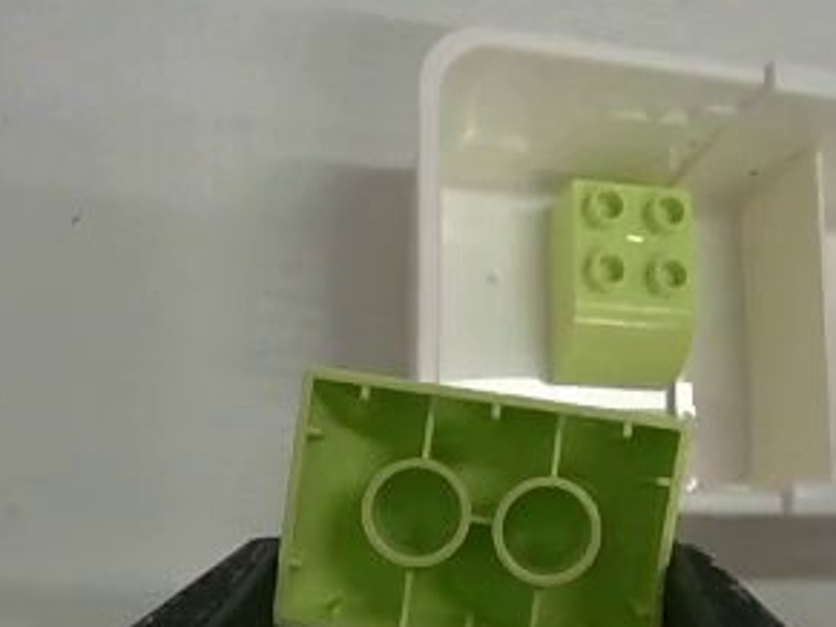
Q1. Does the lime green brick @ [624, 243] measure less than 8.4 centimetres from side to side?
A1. Yep

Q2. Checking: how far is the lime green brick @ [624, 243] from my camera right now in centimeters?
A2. 27.4 centimetres

